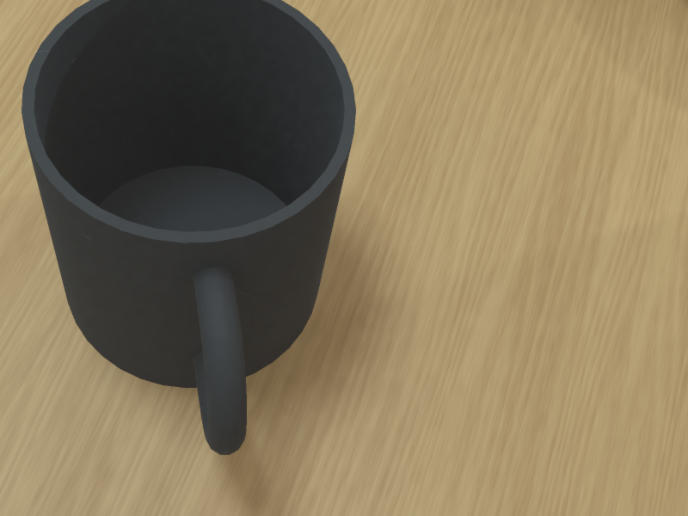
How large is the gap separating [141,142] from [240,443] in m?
0.12

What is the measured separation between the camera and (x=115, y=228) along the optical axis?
0.24m

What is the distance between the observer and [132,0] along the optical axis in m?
0.28

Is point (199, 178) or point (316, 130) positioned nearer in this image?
point (316, 130)

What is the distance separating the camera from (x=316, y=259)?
0.29m

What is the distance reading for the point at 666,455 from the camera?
0.33m

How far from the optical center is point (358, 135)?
37.6 cm

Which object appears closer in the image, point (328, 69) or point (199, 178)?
point (328, 69)

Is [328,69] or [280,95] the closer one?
[328,69]

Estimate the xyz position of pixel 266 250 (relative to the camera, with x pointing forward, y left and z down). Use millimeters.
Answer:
(254, 19, -2)

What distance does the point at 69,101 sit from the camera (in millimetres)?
286

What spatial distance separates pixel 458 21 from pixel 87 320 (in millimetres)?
196

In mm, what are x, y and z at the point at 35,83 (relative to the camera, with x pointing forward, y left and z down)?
(256, 77, -44)

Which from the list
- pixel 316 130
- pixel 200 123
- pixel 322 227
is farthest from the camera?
pixel 200 123

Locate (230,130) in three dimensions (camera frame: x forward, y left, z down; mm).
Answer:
(336, 37, -42)

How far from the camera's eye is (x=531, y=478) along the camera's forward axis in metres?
0.32

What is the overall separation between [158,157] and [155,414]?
0.09m

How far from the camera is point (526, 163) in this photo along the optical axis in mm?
379

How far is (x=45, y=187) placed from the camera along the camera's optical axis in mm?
252

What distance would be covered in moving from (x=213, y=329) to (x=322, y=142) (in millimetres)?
79

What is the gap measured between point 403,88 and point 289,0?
0.06 m

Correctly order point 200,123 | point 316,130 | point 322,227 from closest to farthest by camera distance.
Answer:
point 322,227
point 316,130
point 200,123

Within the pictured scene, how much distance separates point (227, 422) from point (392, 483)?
82mm
